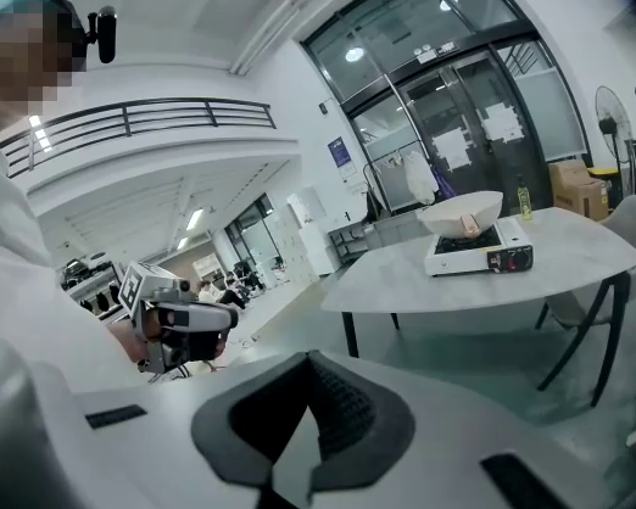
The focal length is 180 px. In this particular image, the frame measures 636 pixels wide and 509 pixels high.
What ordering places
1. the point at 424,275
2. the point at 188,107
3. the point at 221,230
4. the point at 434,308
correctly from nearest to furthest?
1. the point at 434,308
2. the point at 424,275
3. the point at 188,107
4. the point at 221,230

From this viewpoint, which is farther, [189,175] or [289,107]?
[289,107]

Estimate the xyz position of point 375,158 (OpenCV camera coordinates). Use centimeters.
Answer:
(99.9, -164.3, 292.5)

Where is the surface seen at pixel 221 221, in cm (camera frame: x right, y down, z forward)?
(-264.3, -94.2, 464.1)

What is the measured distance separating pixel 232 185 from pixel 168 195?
1438mm

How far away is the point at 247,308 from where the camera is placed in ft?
13.801

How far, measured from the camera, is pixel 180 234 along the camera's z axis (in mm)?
4065

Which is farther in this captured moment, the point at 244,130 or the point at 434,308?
the point at 244,130

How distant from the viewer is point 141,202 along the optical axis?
222.0 centimetres

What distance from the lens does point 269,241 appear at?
4.646 m

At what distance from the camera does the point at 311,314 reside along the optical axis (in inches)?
96.20

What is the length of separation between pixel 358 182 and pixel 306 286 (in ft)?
7.423

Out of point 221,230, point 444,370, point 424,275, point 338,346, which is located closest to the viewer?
point 424,275

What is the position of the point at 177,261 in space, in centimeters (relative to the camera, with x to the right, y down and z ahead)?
(-374.4, 14.7, 415.1)

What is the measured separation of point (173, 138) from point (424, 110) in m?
3.456

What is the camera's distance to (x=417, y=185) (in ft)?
8.125

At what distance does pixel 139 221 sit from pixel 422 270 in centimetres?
427.4

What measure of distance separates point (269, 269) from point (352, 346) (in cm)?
431.6

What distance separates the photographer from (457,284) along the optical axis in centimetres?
48.1

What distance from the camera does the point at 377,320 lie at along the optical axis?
1.651m

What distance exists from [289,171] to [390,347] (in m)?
3.627

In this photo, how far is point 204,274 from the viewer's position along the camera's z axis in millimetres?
4494

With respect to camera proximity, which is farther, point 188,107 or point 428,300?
point 188,107
